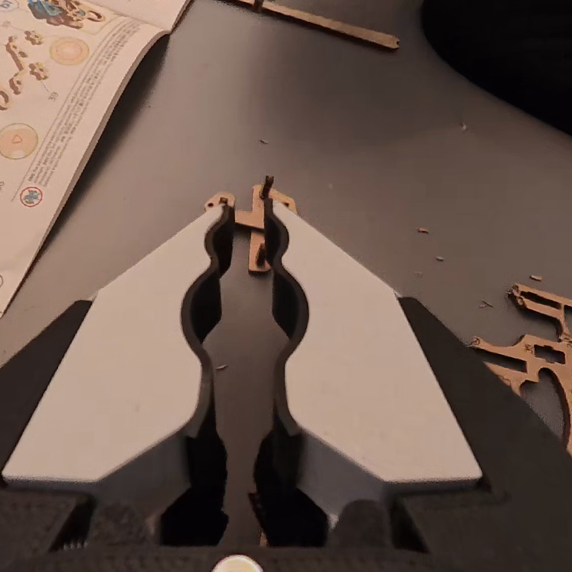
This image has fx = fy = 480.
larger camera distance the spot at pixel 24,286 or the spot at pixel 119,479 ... The spot at pixel 24,286
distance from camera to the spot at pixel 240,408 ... 16.4 centimetres
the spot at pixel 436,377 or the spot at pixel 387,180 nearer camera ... The spot at pixel 436,377
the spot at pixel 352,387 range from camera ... 7.9 centimetres
